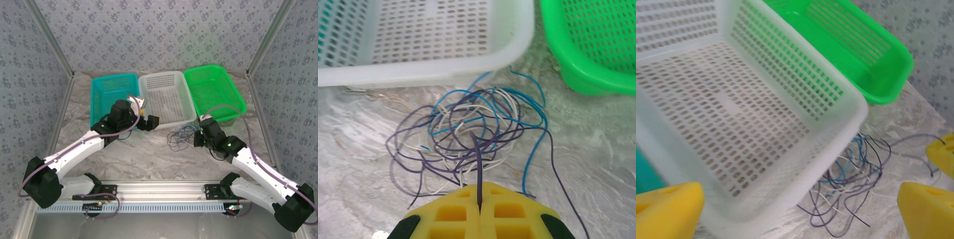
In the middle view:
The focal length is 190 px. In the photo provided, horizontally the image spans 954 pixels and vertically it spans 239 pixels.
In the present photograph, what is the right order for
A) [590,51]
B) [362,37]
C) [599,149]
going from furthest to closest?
[362,37]
[590,51]
[599,149]

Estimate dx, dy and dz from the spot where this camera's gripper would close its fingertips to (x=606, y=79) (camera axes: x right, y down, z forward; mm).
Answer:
(90, -64, 42)

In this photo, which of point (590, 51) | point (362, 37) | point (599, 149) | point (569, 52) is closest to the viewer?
point (569, 52)

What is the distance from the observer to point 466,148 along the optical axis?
23.4 cm

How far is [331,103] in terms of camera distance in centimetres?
28.2

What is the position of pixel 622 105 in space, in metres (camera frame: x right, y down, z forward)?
(0.167, -0.017, 0.220)

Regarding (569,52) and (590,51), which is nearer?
(569,52)

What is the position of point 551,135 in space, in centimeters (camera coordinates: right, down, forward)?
(8.5, 1.8, 22.4)

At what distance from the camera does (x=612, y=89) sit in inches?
5.39

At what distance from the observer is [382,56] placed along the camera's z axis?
0.282m

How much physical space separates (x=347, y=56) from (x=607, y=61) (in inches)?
13.59

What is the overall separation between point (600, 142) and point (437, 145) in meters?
0.189

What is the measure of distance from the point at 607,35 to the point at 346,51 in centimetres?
35.0

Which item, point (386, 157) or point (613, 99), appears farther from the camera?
point (386, 157)

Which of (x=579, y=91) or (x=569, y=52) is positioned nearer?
(x=569, y=52)

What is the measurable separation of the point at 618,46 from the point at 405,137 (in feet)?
0.944

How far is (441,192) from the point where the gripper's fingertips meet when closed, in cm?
14.8

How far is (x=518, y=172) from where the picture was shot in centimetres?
21.9

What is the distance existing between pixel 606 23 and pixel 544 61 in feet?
0.297

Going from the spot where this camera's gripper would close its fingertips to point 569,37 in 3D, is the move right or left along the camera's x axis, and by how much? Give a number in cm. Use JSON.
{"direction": "right", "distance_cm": 7.0}

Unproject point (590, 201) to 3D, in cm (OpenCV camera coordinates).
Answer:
(11.8, 8.5, 20.0)

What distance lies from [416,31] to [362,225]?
0.267 meters

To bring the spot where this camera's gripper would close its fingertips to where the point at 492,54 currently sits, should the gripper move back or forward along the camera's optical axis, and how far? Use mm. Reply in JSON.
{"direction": "forward", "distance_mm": 51}

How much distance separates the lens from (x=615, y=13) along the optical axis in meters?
0.245

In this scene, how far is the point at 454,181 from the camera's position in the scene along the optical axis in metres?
0.227

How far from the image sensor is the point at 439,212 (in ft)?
0.227

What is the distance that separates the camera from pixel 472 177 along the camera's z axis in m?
0.225
